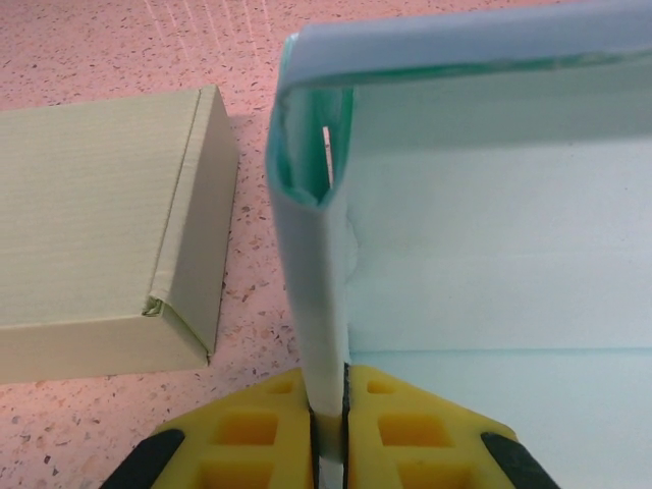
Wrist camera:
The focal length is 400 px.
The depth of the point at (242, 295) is six inches.
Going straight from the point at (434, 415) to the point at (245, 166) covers six inches.
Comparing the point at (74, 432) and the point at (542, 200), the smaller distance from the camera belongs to the point at (542, 200).
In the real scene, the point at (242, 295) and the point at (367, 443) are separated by four inches, point to point.
